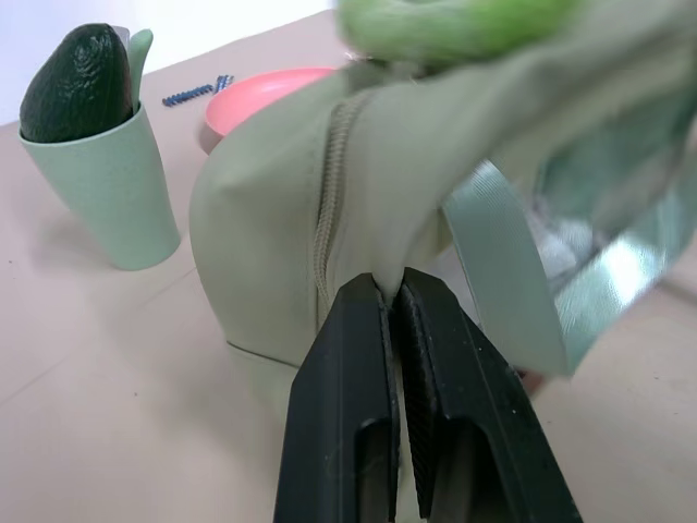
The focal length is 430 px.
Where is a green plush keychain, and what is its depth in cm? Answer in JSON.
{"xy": [439, 33], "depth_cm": 11.1}
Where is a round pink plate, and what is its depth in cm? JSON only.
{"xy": [251, 95], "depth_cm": 48.9}
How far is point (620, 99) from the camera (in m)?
0.121
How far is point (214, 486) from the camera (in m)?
0.194
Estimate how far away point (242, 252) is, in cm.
13.0
